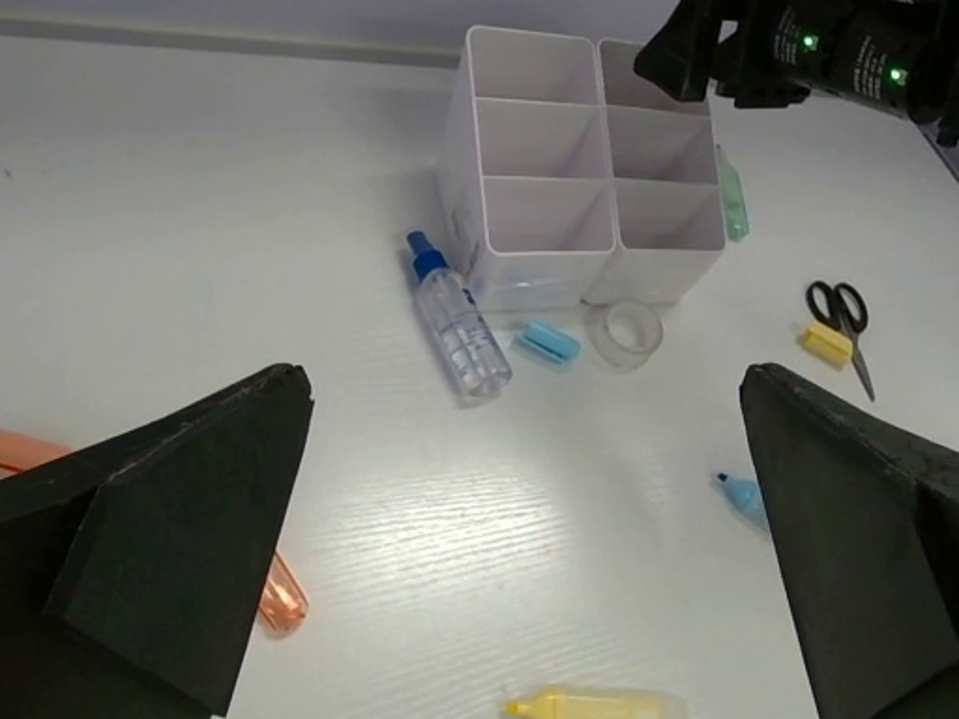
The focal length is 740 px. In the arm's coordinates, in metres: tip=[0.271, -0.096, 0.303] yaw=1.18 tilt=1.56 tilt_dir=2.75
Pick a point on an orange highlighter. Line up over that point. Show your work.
Orange highlighter: at (8, 450)
Where the gripper would land: (362, 672)
Offset right in the picture ≈ -0.187 m
Offset up in the picture ≈ 0.084 m
Picture right, in the arm's axes = (cos(yaw), sin(yaw)) = (cos(1.18), sin(1.18)) = (0.381, 0.925)
Picture up, in the arm's axes = (-sin(yaw), cos(yaw)) = (-0.925, 0.381)
Move = offset right × picture right + offset up × picture up = -0.187 × (0.381, 0.925) + 0.084 × (-0.925, 0.381) = (-0.149, -0.141) m
Goal = tip + move = (0.271, -0.096) + (-0.149, -0.141) = (0.122, -0.237) m
Length of the move = √((-0.149)² + (-0.141)²) = 0.205 m
Lined up before the move (within 0.02 m)? 0.205 ≥ 0.02, so no
